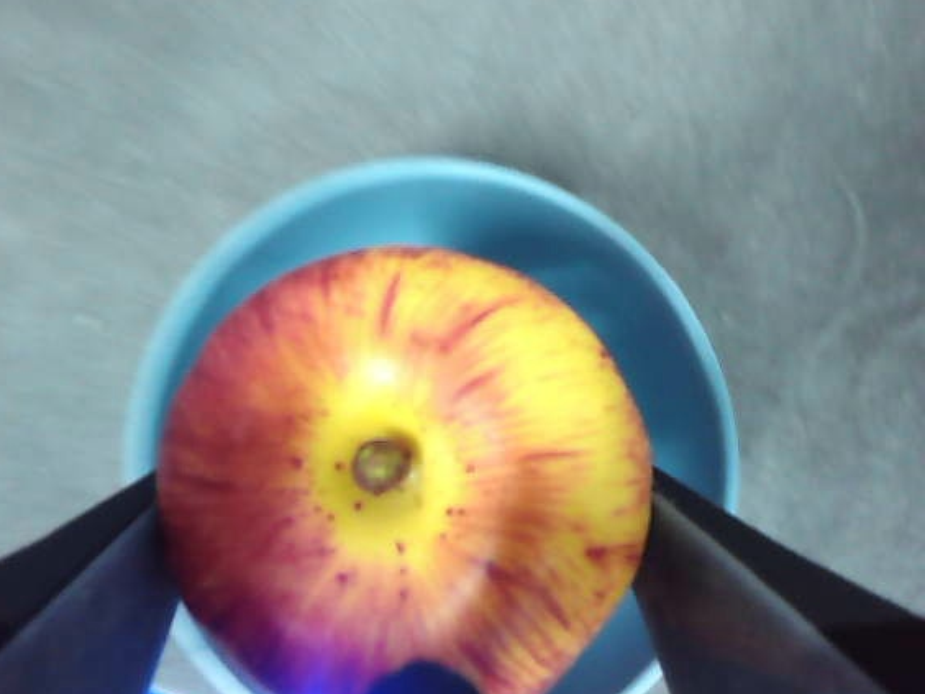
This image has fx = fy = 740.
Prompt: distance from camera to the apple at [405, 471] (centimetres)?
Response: about 9.0 centimetres

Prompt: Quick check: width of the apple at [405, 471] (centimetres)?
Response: about 6.6 centimetres

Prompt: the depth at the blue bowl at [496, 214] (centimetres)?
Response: about 15.8 centimetres

